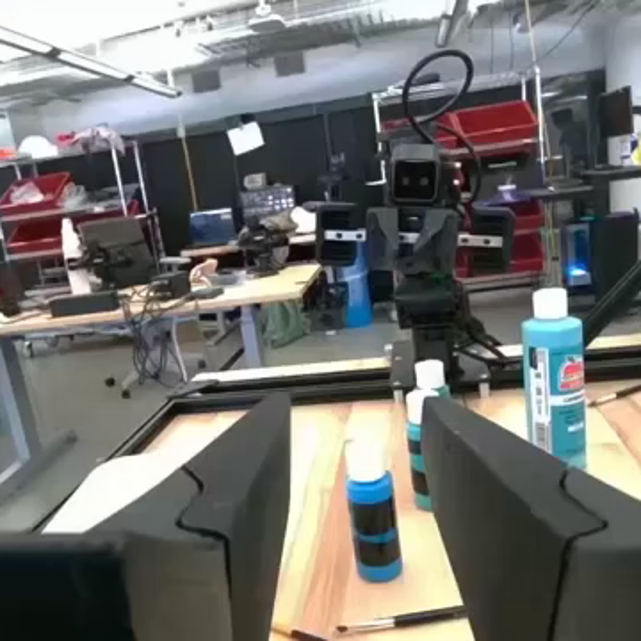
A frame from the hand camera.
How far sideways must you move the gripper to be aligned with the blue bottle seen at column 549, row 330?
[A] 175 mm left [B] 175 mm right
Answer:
[B] 175 mm right
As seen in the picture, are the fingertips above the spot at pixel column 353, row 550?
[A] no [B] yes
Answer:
[B] yes
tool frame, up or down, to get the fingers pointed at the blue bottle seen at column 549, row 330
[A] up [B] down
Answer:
[B] down
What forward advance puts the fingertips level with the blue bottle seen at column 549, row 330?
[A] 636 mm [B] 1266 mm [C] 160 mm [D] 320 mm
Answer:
[D] 320 mm
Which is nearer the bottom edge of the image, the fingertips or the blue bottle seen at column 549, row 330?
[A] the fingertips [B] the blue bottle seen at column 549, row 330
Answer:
[A] the fingertips
